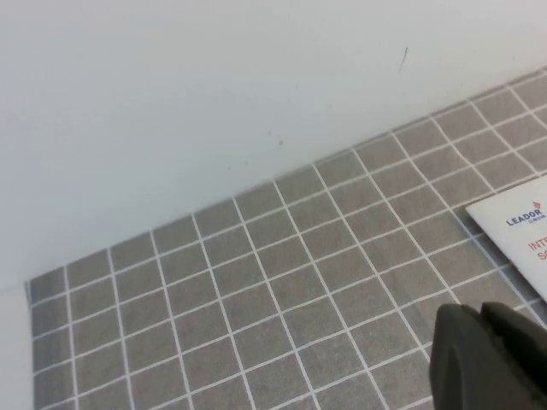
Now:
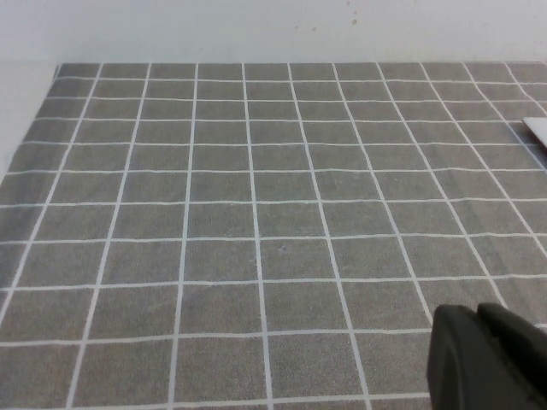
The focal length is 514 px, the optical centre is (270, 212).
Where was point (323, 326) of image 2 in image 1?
out of view
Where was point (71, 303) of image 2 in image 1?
out of view
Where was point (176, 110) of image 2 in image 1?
[151, 309]
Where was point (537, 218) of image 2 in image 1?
hidden
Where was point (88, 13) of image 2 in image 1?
[34, 236]
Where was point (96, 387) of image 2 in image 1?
out of view
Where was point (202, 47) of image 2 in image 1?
[149, 216]
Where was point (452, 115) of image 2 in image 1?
[400, 218]
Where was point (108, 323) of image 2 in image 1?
out of view
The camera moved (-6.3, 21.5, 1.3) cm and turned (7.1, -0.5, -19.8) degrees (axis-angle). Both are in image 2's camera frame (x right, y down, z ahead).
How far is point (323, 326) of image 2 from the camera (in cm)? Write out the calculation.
Match in image 1: out of view, so can't triangulate
Depth ≈ 30.5 cm
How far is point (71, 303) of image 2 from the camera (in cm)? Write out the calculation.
Match in image 1: out of view, so can't triangulate
Depth ≈ 31.0 cm
